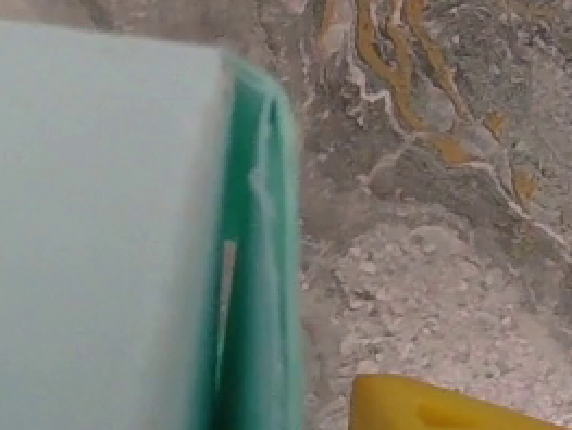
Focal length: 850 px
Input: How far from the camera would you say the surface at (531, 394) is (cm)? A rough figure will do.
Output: 17 cm
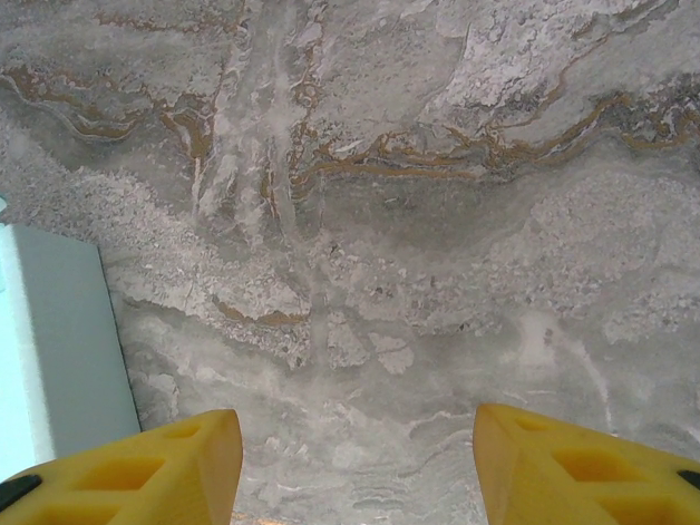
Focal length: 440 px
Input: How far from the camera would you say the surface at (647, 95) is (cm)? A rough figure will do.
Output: 14 cm
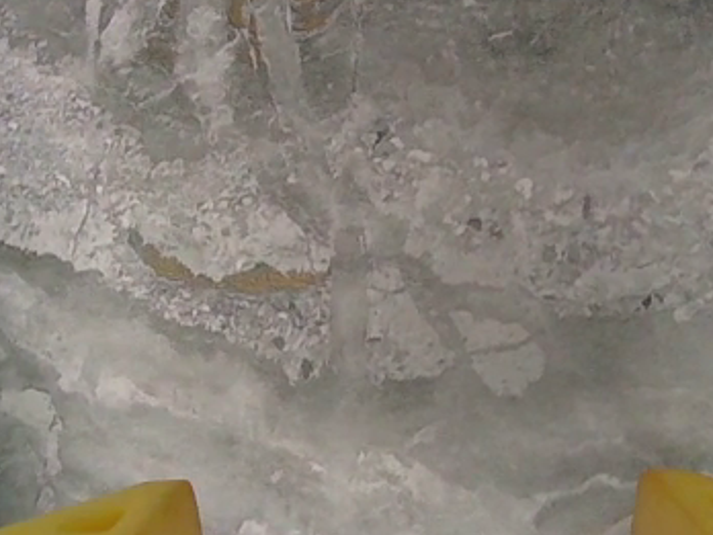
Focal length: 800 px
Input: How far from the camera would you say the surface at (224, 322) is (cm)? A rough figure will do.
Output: 15 cm
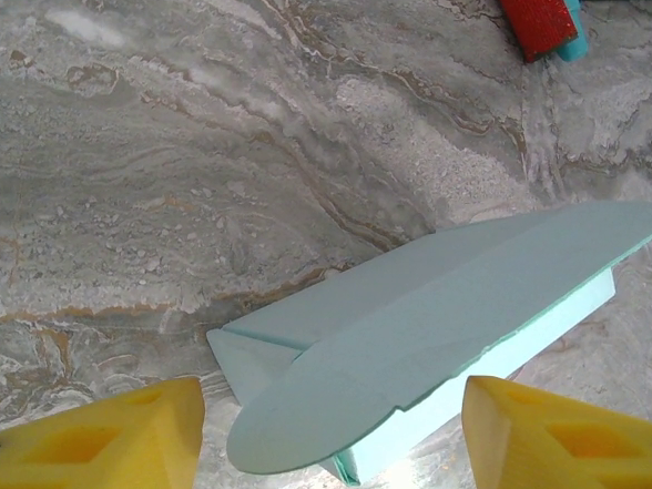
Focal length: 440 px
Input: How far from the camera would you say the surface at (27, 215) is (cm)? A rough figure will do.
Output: 18 cm
